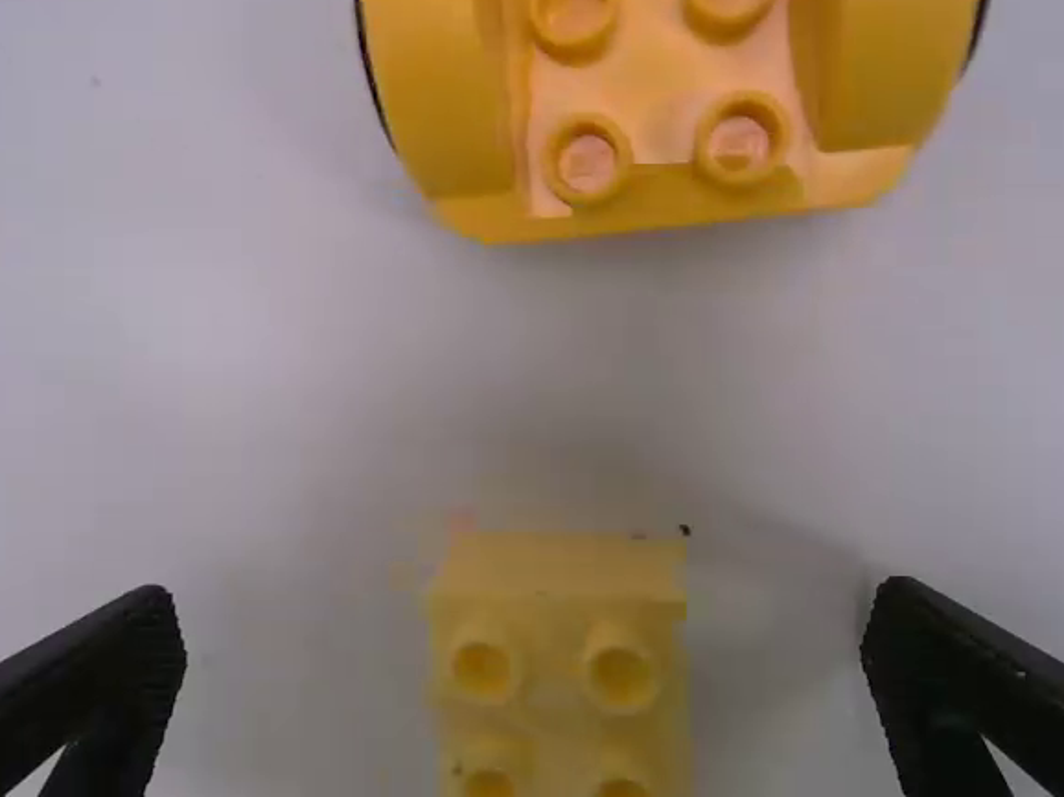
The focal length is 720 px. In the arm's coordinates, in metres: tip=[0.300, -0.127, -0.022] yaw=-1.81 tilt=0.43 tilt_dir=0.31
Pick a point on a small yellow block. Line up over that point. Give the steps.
Small yellow block: at (553, 641)
Going straight down, the gripper lands at: (525, 622)
Offset right in the picture ≈ 0.005 m
Offset up in the picture ≈ 0.002 m
Picture right, in the arm's axes = (cos(yaw), sin(yaw)) = (cos(-1.81), sin(-1.81)) = (-0.237, -0.972)
Picture up, in the arm's axes = (-sin(yaw), cos(yaw)) = (0.972, -0.237)
Move = offset right × picture right + offset up × picture up = 0.005 × (-0.237, -0.972) + 0.002 × (0.972, -0.237) = (0.001, -0.005) m
New position = tip + move = (0.300, -0.127) + (0.001, -0.005) = (0.301, -0.132) m
Distance to move = √(0.001² + (-0.005)²) = 0.005 m
Already lined up (within 0.02 m)? 0.005 < 0.02, so yes
